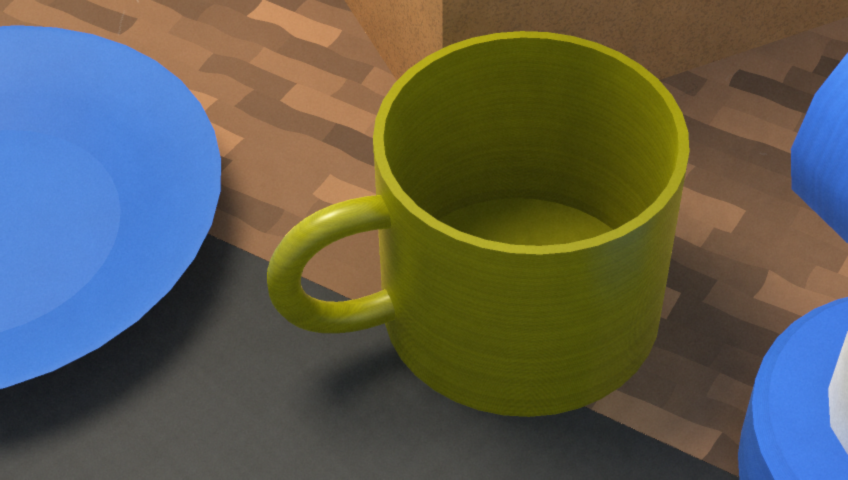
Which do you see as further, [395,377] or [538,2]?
[538,2]

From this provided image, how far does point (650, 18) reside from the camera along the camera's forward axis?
0.52 m

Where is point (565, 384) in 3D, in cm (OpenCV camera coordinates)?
(4.2, 4.3, 43.2)

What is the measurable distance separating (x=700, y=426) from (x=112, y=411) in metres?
0.18

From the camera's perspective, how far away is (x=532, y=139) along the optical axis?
1.558 feet

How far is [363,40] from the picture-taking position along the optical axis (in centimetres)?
55.8

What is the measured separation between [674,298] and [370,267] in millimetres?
101

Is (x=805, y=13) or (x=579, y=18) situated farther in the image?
(x=805, y=13)

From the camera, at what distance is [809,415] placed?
1.310 ft

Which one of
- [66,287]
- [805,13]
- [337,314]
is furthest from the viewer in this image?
[805,13]

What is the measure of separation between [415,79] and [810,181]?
0.14m

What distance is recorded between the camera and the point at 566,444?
1.430 feet

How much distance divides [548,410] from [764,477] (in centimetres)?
7.2

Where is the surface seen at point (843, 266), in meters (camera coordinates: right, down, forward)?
(0.139, 0.009, 0.480)

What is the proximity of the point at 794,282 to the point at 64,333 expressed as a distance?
23.6 centimetres

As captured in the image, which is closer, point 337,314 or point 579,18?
point 337,314

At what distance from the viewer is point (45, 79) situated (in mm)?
527

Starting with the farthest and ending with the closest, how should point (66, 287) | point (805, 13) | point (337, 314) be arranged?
point (805, 13) > point (66, 287) > point (337, 314)

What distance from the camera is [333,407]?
44.6cm

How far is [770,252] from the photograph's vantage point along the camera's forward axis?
484 mm

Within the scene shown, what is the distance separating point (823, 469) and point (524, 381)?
9.0 cm

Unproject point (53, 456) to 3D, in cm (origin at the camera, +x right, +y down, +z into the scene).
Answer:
(-11.2, 6.5, 43.6)

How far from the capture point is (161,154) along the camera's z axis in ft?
1.64
